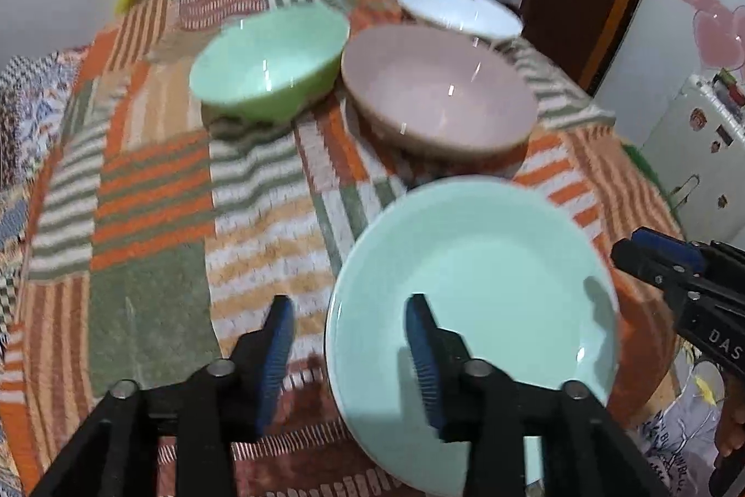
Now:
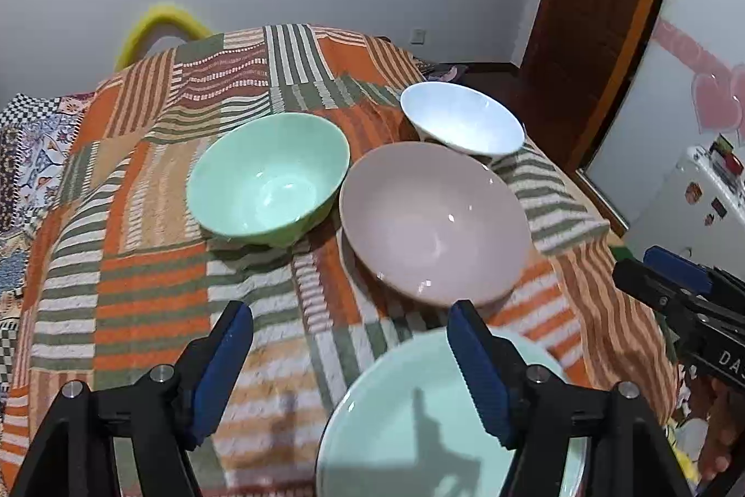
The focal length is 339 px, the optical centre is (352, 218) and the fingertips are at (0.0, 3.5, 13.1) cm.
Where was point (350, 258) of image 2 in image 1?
[355, 124]
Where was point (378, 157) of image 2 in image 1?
[378, 33]
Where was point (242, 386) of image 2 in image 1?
[244, 256]
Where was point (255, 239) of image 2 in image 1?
[257, 111]
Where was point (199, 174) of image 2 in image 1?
[201, 65]
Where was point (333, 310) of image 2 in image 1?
[339, 169]
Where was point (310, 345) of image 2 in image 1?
[315, 204]
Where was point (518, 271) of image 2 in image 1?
[528, 135]
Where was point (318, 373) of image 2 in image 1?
[326, 232]
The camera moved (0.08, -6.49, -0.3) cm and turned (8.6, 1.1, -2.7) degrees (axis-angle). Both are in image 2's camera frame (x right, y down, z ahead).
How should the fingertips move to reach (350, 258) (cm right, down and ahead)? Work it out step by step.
In image 1: (355, 124)
Lens distortion: small
Corrected for the turn = (355, 124) rotated by (-8.6, -1.1, 2.7) degrees = (352, 177)
Shift in y = 177 - 258 = -81 px
Pixels from centre = 177 - 218 = -41 px
Depth = (focal length · move down - pixels from centre · move ahead) / shift = (339 · (-6.49) - (-41) · (-0.3)) / (-81) = (-2200.11 - 12.3) / (-81) = -2212.41 / (-81) = 27.3 cm
Right of the camera = (x - centre x) · depth / focal length = (350 - 352) · 27.3 / 339 = -0.2 cm
Down from the camera = (y - centre y) · depth / focal length = (258 - 218) · 27.3 / 339 = 3.2 cm
Offset = (right, down, depth) - fingertips = (-0.2, 3.2, 27.3) - (0.0, 3.5, 13.1) = (-0.2, -0.3, 14.2) cm
Would closing now pinch that exact spot? no
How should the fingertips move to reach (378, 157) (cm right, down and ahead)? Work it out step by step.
In image 1: (378, 33)
Lens distortion: too large to triangulate
Depth ≈ 28.3 cm
Right of the camera = (x - centre x) · depth / focal length = (378 - 352) · 28.3 / 339 = 2.2 cm
Down from the camera = (y - centre y) · depth / focal length = (157 - 218) · 28.3 / 339 = -5.1 cm
Offset = (right, down, depth) - fingertips = (2.2, -5.1, 28.3) - (0.0, 3.5, 13.1) = (2.2, -8.6, 15.2) cm
Would closing now pinch that exact spot? no
